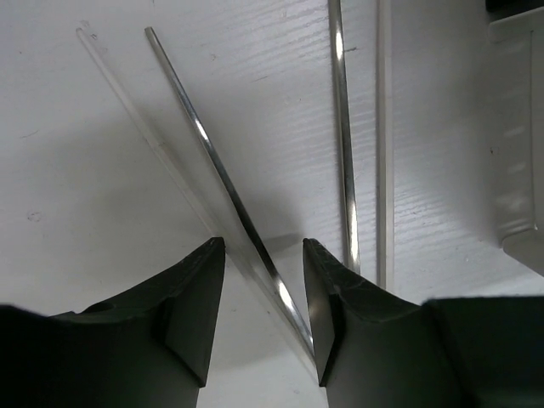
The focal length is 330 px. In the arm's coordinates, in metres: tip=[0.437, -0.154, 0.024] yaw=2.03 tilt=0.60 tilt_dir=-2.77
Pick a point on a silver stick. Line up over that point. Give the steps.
Silver stick: pixel (212, 153)
Going straight down, the gripper lands at: (260, 238)
Offset right in the image: about -0.020 m
Offset up in the image: about 0.041 m
Image right, in the arm's axes = (cos(yaw), sin(yaw)) = (cos(2.03), sin(2.03)) = (-0.443, 0.896)
Image up, in the arm's axes = (-sin(yaw), cos(yaw)) = (-0.896, -0.443)
Move = offset right * image right + offset up * image up = -0.020 * (-0.443, 0.896) + 0.041 * (-0.896, -0.443) = (-0.028, -0.036) m
New position = tip + move = (0.437, -0.154) + (-0.028, -0.036) = (0.409, -0.190) m
Distance to move = sqrt((-0.028)^2 + (-0.036)^2) = 0.046 m
Lined up before the move (within 0.02 m)? 0.046 >= 0.02, so no
